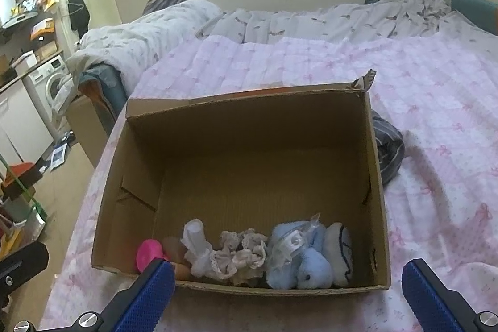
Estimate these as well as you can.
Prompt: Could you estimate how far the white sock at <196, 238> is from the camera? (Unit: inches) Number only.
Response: 10.6

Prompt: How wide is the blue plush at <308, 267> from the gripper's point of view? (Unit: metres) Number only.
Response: 0.030

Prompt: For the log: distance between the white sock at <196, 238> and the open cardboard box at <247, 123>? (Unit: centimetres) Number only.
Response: 13.7

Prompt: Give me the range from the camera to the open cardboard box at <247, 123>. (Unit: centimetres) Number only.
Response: 30.0

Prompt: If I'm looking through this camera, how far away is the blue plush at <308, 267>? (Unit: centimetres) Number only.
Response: 23.0

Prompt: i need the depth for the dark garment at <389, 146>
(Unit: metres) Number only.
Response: 0.344

